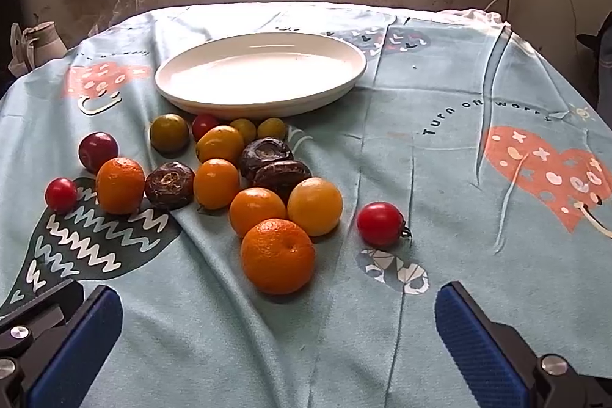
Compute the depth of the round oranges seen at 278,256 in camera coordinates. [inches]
8.2 inches.
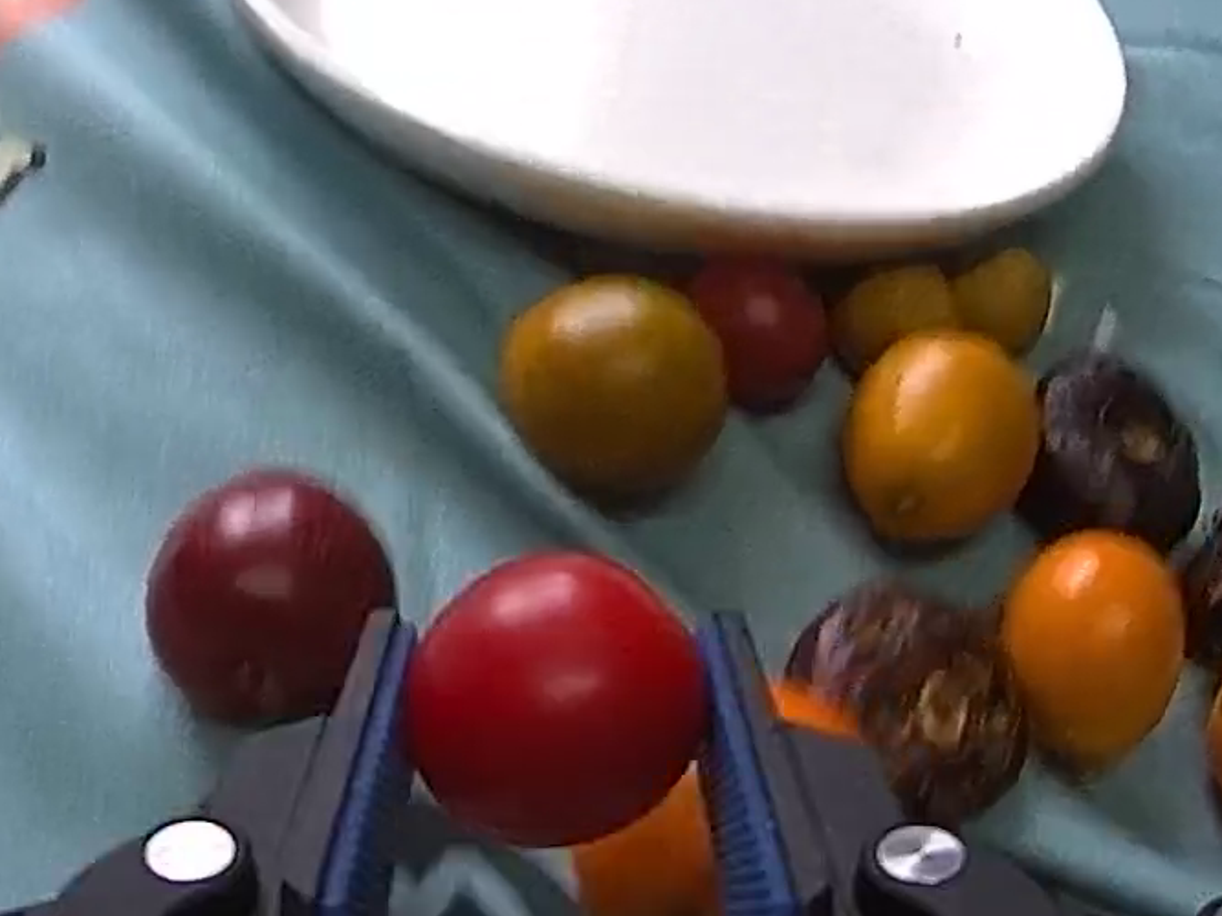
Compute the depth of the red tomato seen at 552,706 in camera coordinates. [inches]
3.9 inches.
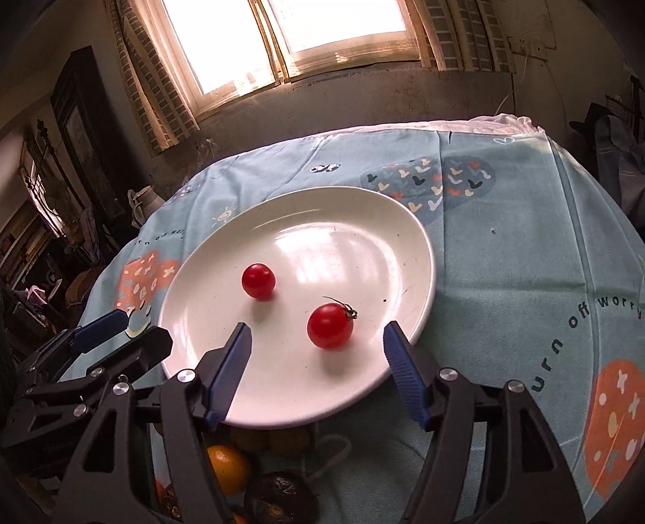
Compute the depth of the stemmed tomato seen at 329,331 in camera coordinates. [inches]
6.0 inches.
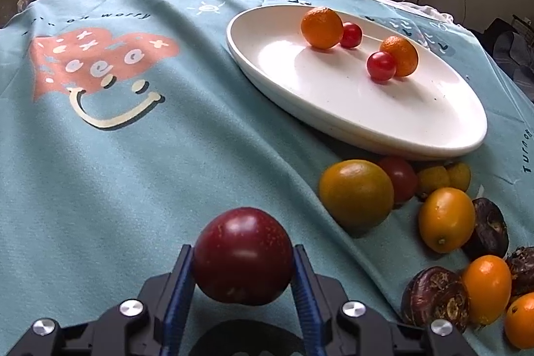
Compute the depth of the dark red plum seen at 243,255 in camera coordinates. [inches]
3.9 inches.
